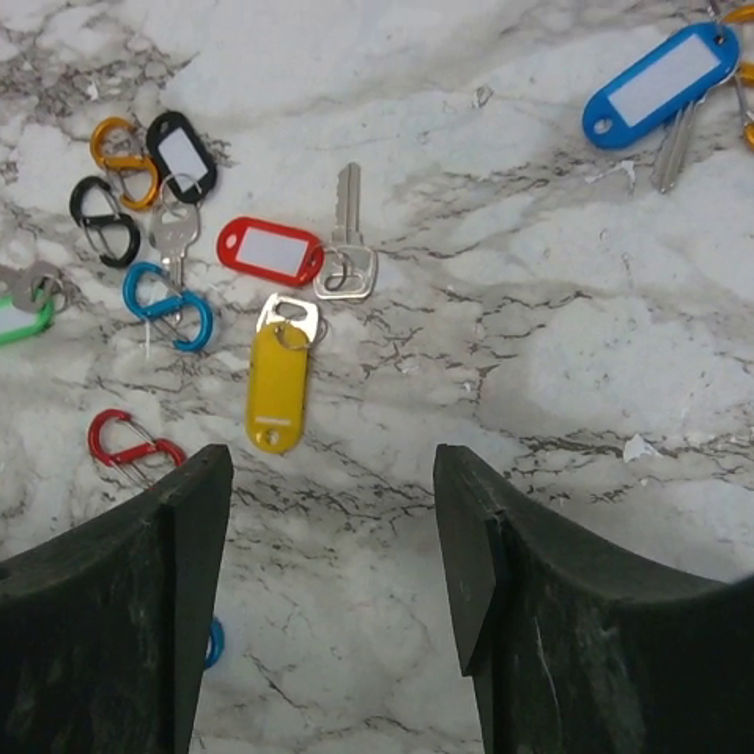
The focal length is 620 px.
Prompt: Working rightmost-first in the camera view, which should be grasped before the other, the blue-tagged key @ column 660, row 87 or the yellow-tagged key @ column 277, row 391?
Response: the blue-tagged key

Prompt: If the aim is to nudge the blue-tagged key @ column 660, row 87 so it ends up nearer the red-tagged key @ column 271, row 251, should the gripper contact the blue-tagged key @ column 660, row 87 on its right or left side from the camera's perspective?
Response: right

